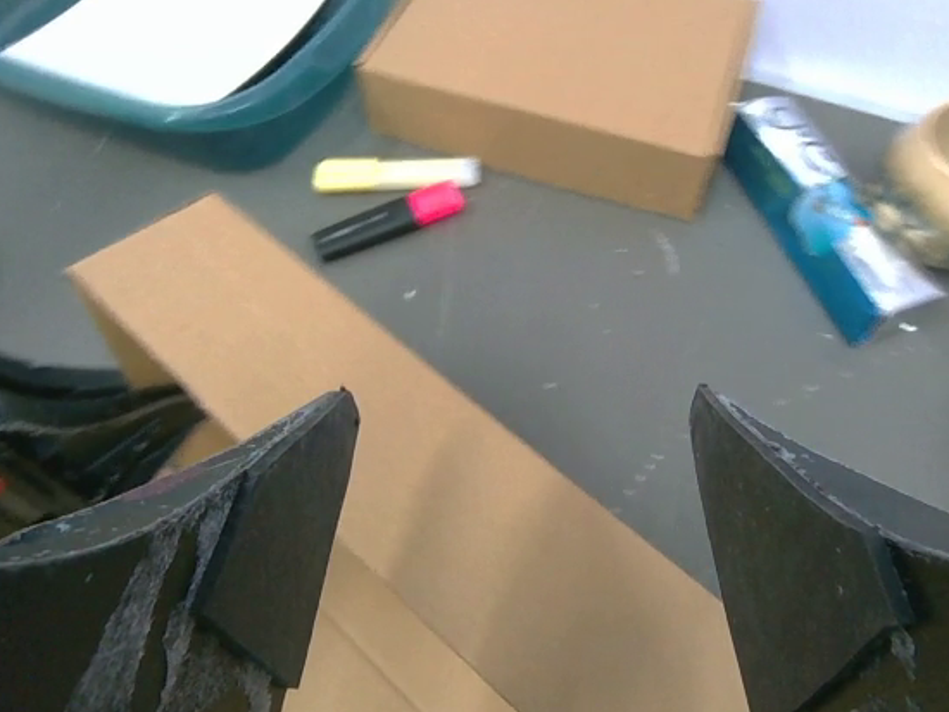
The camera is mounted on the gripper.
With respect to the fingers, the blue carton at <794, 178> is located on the right.
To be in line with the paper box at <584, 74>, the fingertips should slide 1.4 inches right.
